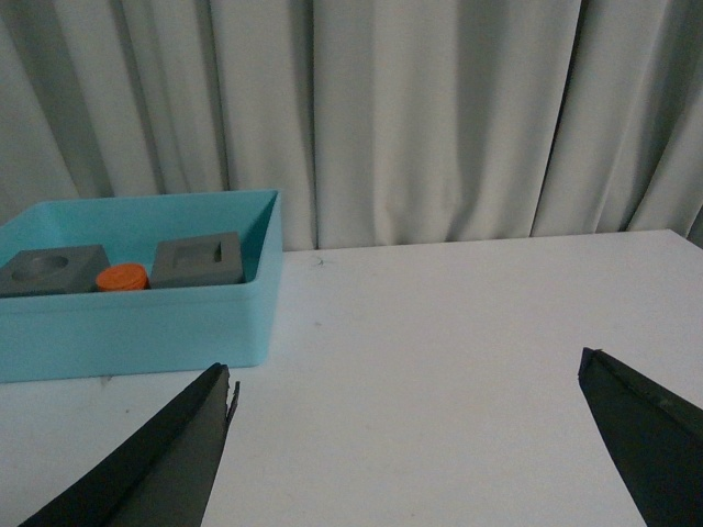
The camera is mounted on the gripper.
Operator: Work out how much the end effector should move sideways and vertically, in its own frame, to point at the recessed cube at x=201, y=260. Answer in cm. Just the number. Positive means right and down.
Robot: (-16.8, 15.5)
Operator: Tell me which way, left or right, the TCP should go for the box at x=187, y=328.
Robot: left
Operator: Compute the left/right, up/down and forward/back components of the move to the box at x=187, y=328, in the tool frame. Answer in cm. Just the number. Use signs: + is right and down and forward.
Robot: (-15.9, 17.7, 24.0)
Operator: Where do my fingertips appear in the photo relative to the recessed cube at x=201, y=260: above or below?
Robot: below
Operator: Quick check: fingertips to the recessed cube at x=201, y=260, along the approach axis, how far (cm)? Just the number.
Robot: 32.9
